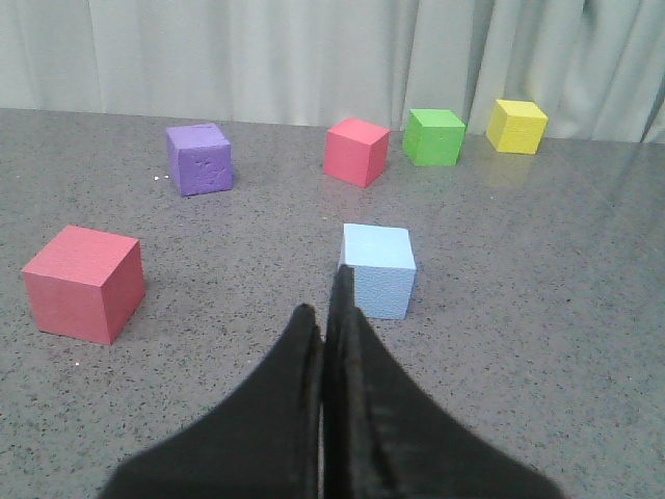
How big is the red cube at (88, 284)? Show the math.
True span ≈ 9.4 cm
Edge pixels: (23, 271), (144, 295)
Span in the image = √((144 - 23)² + (295 - 271)²) = 123 px
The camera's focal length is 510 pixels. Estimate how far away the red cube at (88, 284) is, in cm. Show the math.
Distance from the camera = focal length × true span / span in the image = 510 × 9.4 / 123 = 39.0 cm
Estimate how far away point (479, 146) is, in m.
0.782
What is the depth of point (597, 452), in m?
0.362
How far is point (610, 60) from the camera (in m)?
0.777
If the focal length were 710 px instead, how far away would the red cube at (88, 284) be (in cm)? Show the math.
Distance from the camera = focal length × true span / span in the image = 710 × 9.4 / 123 = 54.3 cm
